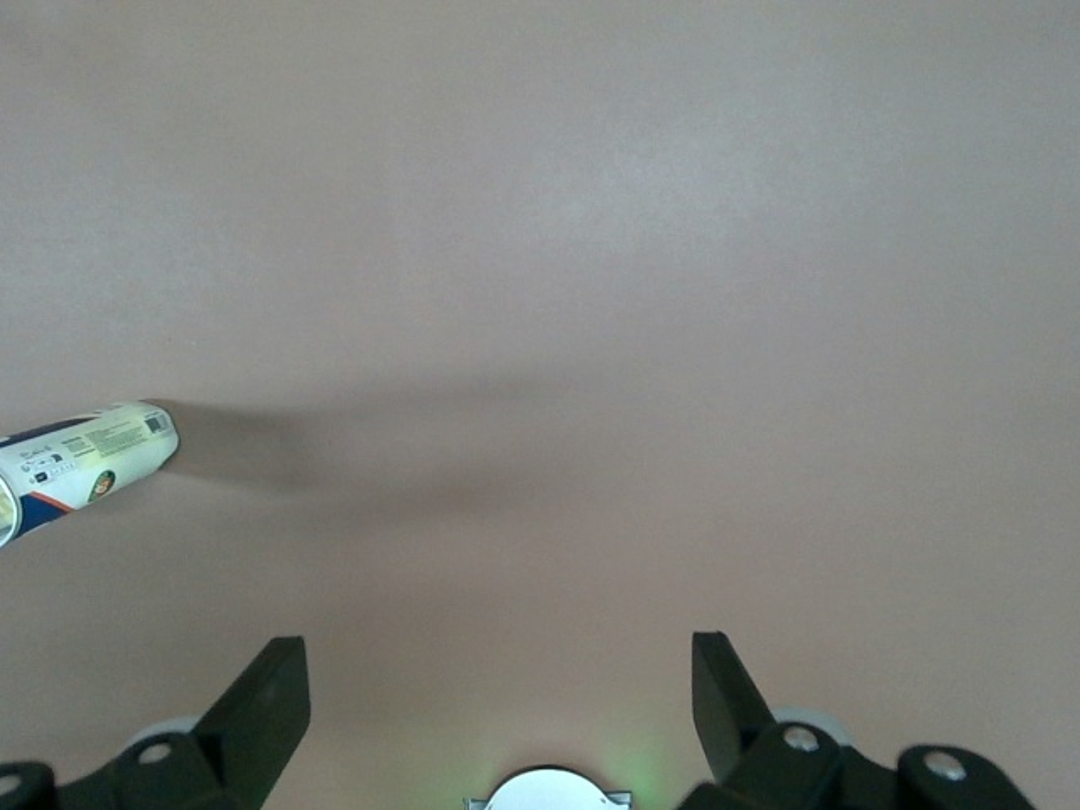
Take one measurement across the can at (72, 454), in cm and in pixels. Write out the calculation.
Physical span ~ 6.9 cm
Endpoints: (57, 423), (95, 500)
Apparent span = sqrt((95 - 57)**2 + (500 - 423)**2) = 86 px
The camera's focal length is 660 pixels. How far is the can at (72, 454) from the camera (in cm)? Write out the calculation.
Distance from the camera = focal length * physical span / apparent span = 660 * 6.9 / 86 = 53.0 cm
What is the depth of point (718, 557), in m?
0.663
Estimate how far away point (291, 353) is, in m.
0.628
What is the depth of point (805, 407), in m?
0.629
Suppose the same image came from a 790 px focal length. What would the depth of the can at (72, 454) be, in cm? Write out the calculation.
Distance from the camera = focal length * physical span / apparent span = 790 * 6.9 / 86 = 63.4 cm
